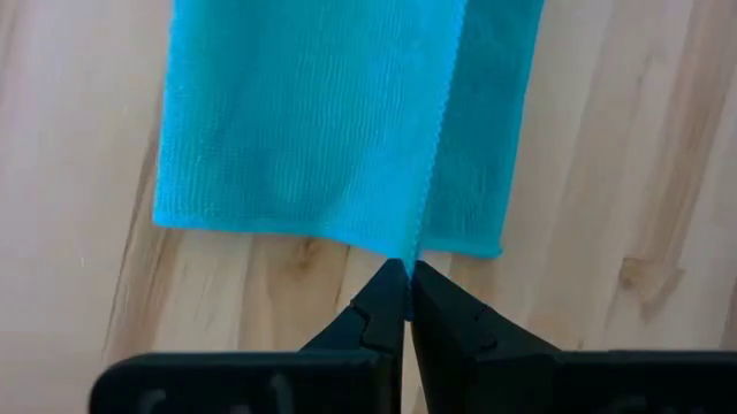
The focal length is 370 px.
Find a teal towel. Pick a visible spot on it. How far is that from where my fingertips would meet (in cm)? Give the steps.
Where the fingertips would meet: at (406, 275), depth ~ 11.0 cm
Teal towel: at (343, 99), depth ~ 14.6 cm
Ahead = object depth - fingertip depth = 14.6 - 11.0 = 3.6 cm
Right of the fingertips ~ -2.1 cm
Down from the fingertips ~ -6.3 cm
Distance = sqrt(ahead**2 + right**2 + down**2) = sqrt(3.6**2 + (-2.1)**2 + (-6.3)**2) = 7.6 cm
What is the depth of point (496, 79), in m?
0.157
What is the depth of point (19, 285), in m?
0.133
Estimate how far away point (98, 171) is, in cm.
13.4
